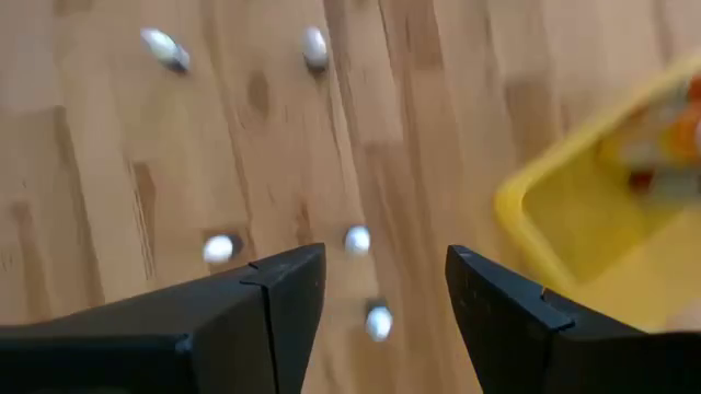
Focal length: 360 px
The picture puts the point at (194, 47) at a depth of 288 millimetres.
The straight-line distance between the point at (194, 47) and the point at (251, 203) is 135 millimetres.
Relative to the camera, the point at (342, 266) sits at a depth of 292 millimetres.
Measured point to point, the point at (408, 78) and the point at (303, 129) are 95 millimetres apart.
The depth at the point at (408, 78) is 292 millimetres.
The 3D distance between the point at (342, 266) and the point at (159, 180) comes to 165 millimetres.
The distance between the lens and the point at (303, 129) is 290 millimetres.
